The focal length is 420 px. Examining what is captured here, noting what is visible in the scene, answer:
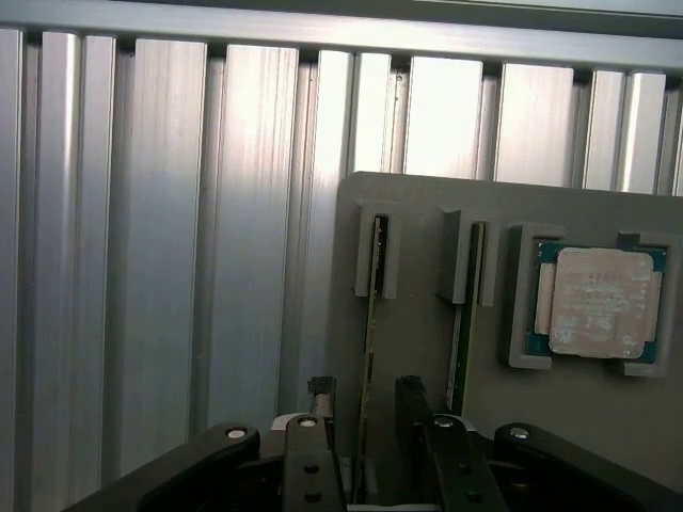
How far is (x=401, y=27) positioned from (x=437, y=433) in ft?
0.536

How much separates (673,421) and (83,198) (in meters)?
0.276

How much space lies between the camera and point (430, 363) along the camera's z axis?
17.9 centimetres

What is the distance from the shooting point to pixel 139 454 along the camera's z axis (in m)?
0.189

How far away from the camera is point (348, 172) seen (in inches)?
7.22

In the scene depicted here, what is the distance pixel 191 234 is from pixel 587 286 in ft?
0.544

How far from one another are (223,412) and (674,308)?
0.201 metres

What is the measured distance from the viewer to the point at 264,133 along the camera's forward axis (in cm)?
18.3

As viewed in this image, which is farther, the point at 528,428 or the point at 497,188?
the point at 497,188

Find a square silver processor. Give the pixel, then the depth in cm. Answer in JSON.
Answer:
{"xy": [599, 304], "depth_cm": 16.4}

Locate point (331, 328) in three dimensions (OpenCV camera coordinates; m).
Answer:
(-0.004, 0.029, 0.182)

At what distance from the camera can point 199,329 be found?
18.7 cm

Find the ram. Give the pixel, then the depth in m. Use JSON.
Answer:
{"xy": [370, 304], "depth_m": 0.156}

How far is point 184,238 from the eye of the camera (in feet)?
0.608

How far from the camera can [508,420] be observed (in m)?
0.180

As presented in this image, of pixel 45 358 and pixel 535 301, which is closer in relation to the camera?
pixel 535 301

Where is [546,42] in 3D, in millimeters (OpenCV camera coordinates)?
(89, -95, 180)

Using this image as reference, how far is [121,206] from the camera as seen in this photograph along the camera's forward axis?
18.5 cm
